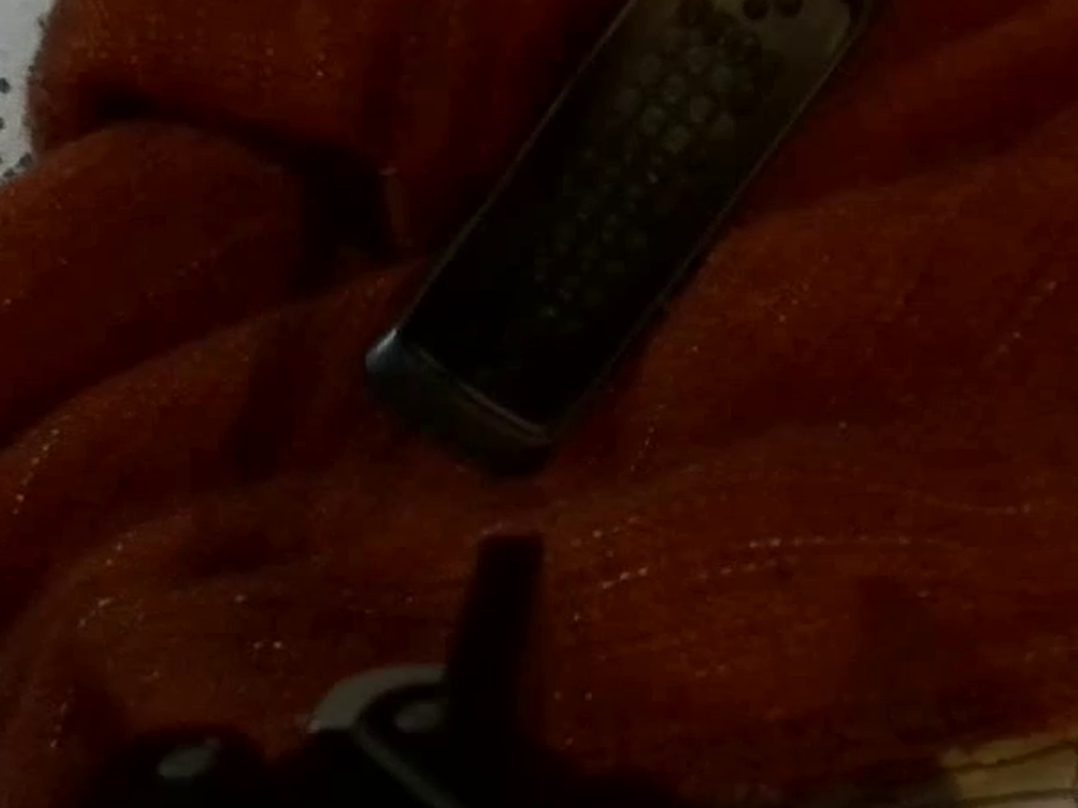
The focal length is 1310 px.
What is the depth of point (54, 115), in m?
0.311
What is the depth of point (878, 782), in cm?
25.0
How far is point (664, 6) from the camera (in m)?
0.310
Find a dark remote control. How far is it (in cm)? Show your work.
Location: (556, 277)
Edges: (549, 115), (714, 237)
Apparent span = √((714 − 549)² + (237 − 115)²) = 205 px
Physical span ≈ 5.0 cm
Depth = focal length × physical span ÷ apparent span = 1310 × 5.0 ÷ 205 = 32.0 cm
